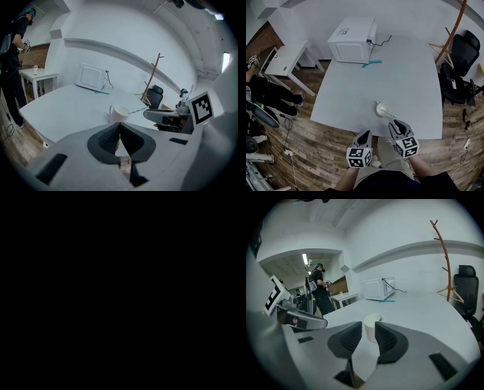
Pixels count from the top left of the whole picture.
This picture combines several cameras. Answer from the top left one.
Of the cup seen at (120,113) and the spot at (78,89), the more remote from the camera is the spot at (78,89).
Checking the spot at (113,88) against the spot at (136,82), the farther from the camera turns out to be the spot at (136,82).
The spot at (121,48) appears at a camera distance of 0.810 metres.
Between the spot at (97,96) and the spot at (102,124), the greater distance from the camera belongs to the spot at (97,96).
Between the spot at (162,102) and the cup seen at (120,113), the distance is 1.902 metres.
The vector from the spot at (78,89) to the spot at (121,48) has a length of 0.938 metres.
